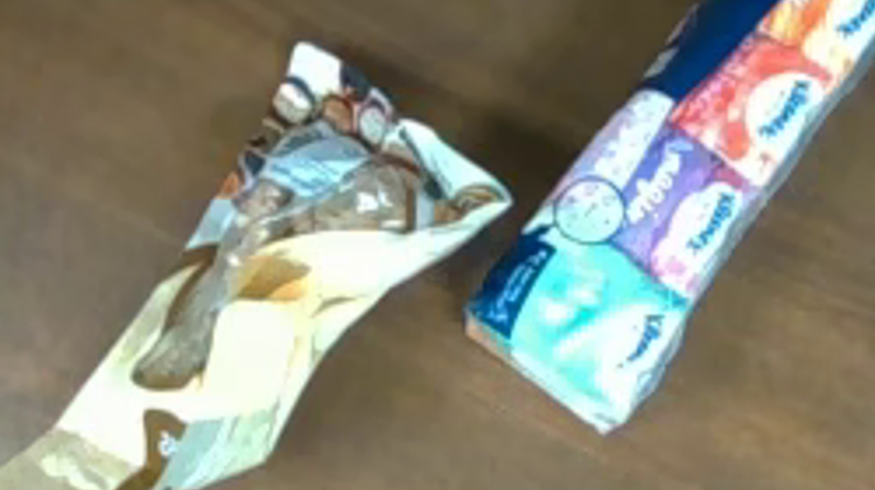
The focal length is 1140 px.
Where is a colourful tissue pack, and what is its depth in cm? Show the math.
Location: (579, 309)
Edges: (647, 69), (793, 167)
Apparent size = sqrt((793 - 647)**2 + (167 - 69)**2) = 176 px
Physical size ~ 6.8 cm
Distance = focal length * physical size / apparent size = 1140 * 6.8 / 176 = 44.0 cm
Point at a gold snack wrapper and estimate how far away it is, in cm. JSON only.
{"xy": [344, 204], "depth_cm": 43.2}
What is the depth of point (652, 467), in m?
0.468
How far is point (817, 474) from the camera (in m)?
0.470
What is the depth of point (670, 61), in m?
0.450
